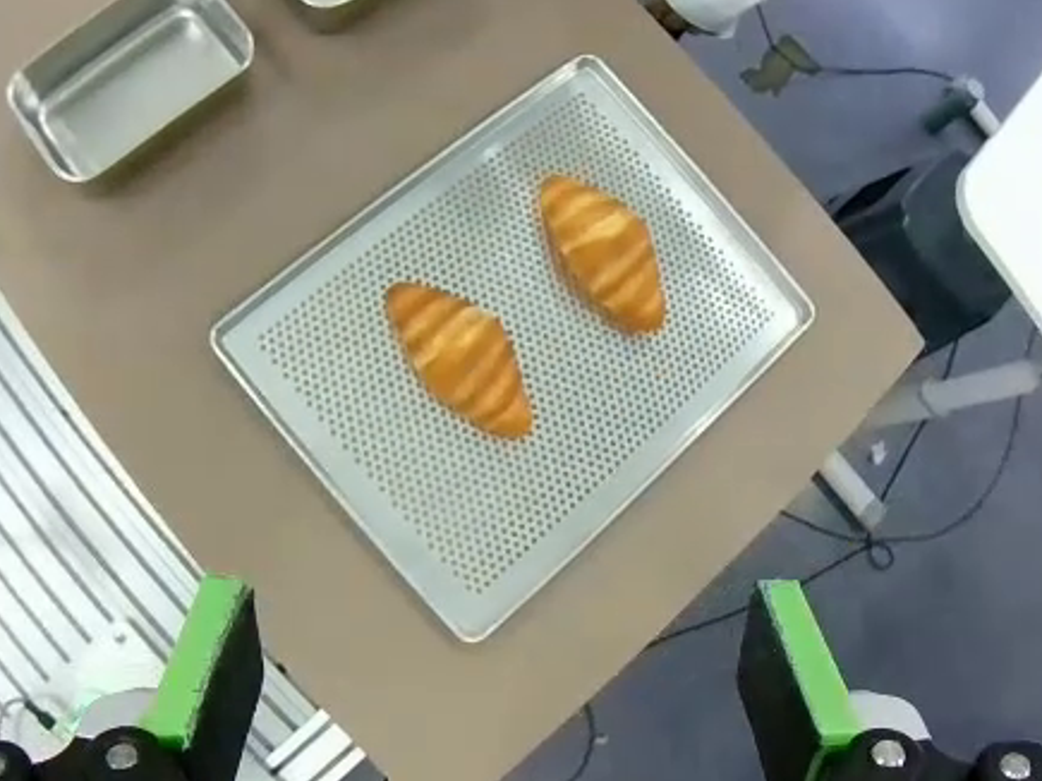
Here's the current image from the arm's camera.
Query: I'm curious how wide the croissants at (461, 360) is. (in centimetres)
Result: 7.2
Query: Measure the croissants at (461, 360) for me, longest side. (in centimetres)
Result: 14.0
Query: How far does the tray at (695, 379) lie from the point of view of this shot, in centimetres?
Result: 69.9
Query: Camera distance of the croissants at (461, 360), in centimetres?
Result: 62.2
